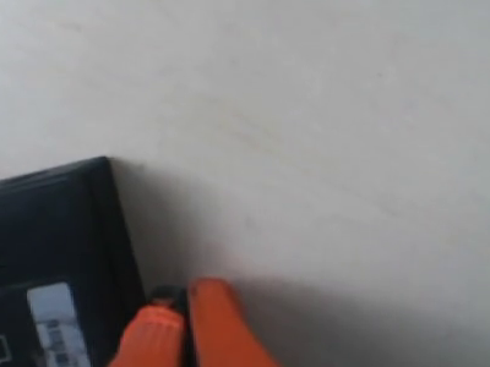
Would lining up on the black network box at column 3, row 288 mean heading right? No
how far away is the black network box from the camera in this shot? 4.6 in
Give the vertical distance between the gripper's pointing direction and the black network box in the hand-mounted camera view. Up 0.4 in
